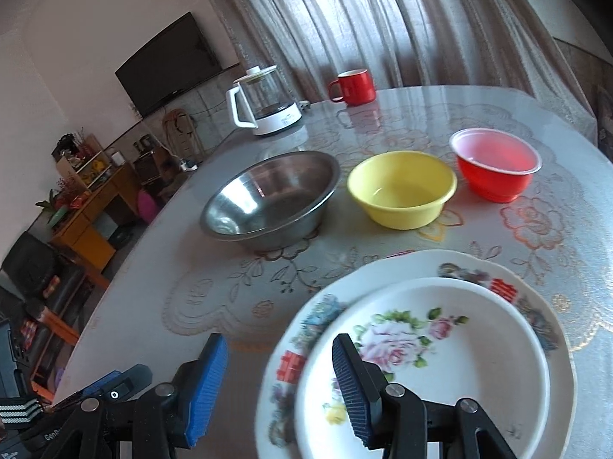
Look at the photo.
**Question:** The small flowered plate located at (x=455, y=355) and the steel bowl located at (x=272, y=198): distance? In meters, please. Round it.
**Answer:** 0.28

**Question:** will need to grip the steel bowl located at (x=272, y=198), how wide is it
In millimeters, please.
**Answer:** 149

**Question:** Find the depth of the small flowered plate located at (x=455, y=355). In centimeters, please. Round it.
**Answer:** 14

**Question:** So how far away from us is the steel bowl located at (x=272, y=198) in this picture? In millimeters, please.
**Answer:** 334

